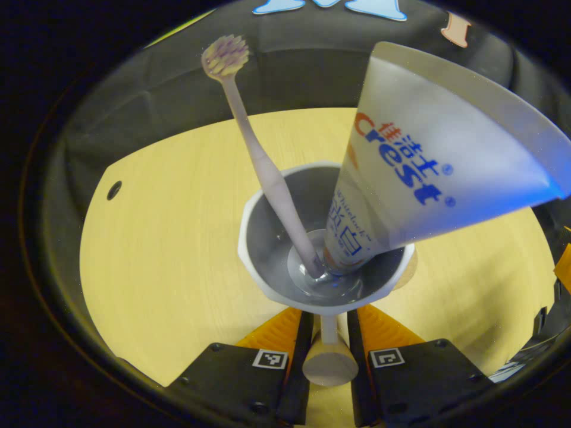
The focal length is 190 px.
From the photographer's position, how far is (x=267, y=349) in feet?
0.24

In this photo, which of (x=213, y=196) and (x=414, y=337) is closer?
(x=414, y=337)

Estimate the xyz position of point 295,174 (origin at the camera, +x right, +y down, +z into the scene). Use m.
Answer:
(0.005, -0.025, 0.103)

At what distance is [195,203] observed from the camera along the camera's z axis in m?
0.27

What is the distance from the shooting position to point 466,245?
0.19 metres

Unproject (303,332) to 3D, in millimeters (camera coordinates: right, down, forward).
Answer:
(6, 77, 89)

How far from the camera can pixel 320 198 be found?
0.410ft

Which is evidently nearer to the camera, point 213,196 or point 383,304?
point 383,304

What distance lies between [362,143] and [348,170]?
0.048 ft

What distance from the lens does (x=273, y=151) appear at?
1.037 feet

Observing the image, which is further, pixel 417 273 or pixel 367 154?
pixel 417 273

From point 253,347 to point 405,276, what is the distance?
19.7cm

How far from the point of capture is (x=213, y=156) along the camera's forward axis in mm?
328

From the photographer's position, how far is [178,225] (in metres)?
0.26

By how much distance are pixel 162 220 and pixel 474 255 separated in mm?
501

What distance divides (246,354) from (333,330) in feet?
0.16

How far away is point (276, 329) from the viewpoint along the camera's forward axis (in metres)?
0.09
